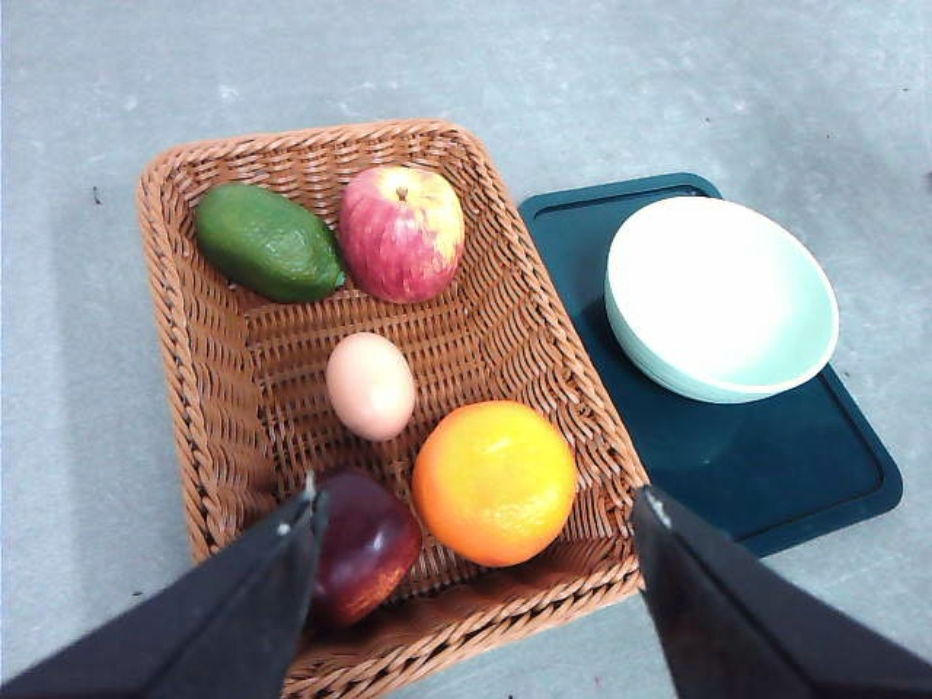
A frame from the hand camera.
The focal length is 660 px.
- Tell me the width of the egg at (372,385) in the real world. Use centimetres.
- I'd estimate 4.2 centimetres.
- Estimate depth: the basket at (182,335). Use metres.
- About 0.311 metres from the camera.
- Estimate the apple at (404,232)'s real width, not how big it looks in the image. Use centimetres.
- Roughly 6.8 centimetres.
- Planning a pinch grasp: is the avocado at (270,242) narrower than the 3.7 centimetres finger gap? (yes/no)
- no
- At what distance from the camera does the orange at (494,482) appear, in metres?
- Its depth is about 0.292 metres.
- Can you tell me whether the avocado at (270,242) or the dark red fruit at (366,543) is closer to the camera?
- The dark red fruit is closer to the camera.
